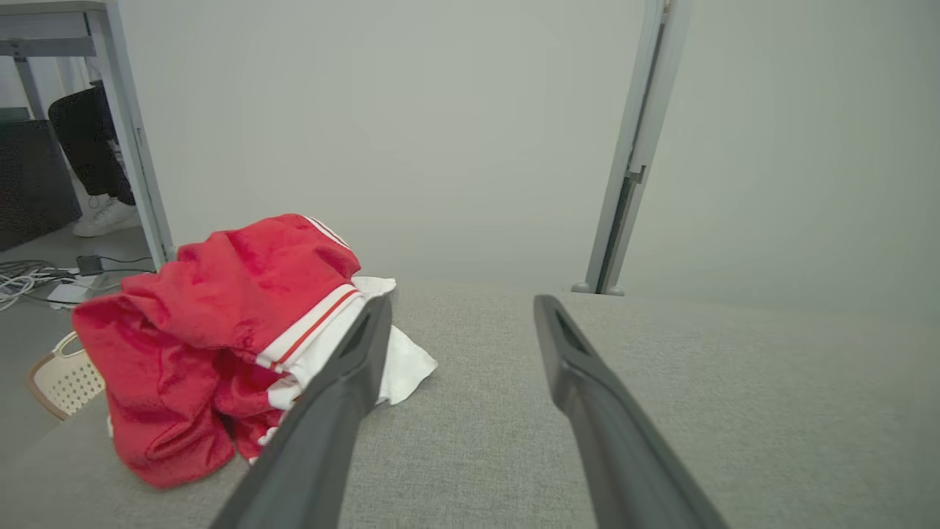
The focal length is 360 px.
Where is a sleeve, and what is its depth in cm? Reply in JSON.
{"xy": [174, 449], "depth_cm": 18.9}
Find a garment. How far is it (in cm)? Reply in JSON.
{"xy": [214, 336], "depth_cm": 19.9}
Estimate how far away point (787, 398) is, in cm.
29.9
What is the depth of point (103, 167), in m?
1.361
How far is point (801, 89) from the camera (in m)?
0.604
